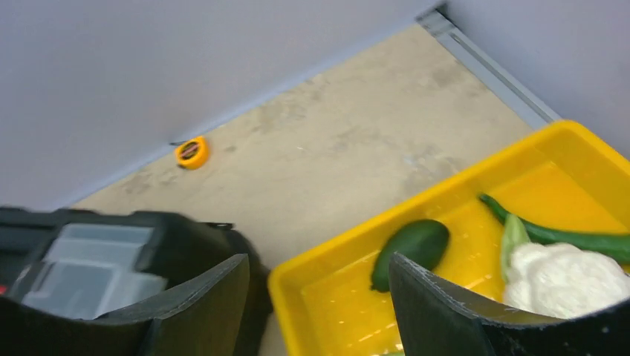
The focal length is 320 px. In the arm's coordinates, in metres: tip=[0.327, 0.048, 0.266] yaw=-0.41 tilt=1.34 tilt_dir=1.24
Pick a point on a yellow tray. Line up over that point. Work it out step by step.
Yellow tray: at (556, 177)
Going straight down, the gripper lands at: (396, 337)
Gap right in the image ≈ 0.208 m
Gap up in the image ≈ 0.155 m
Image right, in the arm's axes = (cos(yaw), sin(yaw)) = (cos(-0.41), sin(-0.41)) = (0.917, -0.399)
Image up, in the arm's axes = (-sin(yaw), cos(yaw)) = (0.399, 0.917)
Move = gap right × image right + gap up × image up = 0.208 × (0.917, -0.399) + 0.155 × (0.399, 0.917) = (0.253, 0.059) m
Goal = tip + move = (0.327, 0.048) + (0.253, 0.059) = (0.580, 0.107) m
Distance to move = √(0.253² + 0.059²) = 0.260 m
Lined up already (within 0.02 m)? 0.260 ≥ 0.02, so no
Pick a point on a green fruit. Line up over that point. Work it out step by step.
Green fruit: at (418, 241)
Going straight down, the gripper lands at: (396, 337)
Gap right in the image ≈ 0.041 m
Gap up in the image ≈ 0.080 m
Image right, in the arm's axes = (cos(yaw), sin(yaw)) = (cos(-0.41), sin(-0.41)) = (0.917, -0.399)
Image up, in the arm's axes = (-sin(yaw), cos(yaw)) = (0.399, 0.917)
Move = gap right × image right + gap up × image up = 0.041 × (0.917, -0.399) + 0.080 × (0.399, 0.917) = (0.070, 0.057) m
Goal = tip + move = (0.327, 0.048) + (0.070, 0.057) = (0.397, 0.105) m
Distance to move = √(0.070² + 0.057²) = 0.090 m
Lined up already (within 0.02 m)? 0.090 ≥ 0.02, so no
